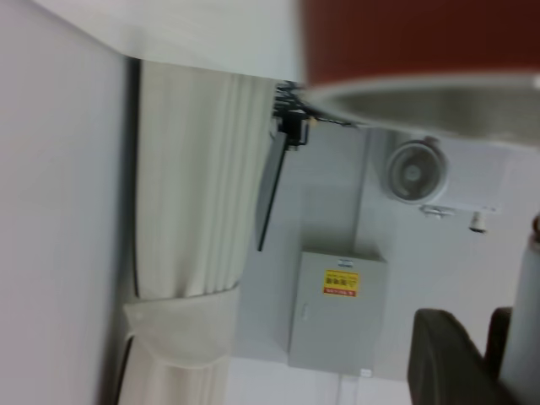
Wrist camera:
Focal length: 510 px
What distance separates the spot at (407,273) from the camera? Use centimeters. 318.8 cm
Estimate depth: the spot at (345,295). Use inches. 127.6 in
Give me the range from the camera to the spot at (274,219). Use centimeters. 322.0 cm
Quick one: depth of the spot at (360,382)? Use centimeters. 333.4 cm
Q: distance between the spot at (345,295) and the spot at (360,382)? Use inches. 23.3 in
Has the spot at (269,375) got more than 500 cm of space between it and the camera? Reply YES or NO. NO
